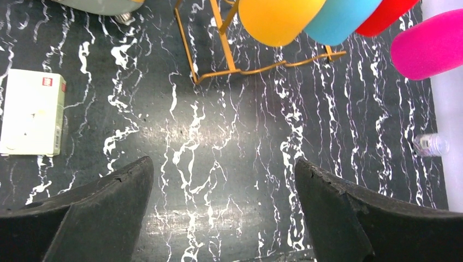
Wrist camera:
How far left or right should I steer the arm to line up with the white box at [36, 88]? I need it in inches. 9.9 in left to line up with the white box at [36, 88].
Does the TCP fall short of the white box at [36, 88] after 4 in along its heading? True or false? True
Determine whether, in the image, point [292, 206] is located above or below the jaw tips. In the image, point [292, 206] is below the jaw tips.
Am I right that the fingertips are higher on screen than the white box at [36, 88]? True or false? False.
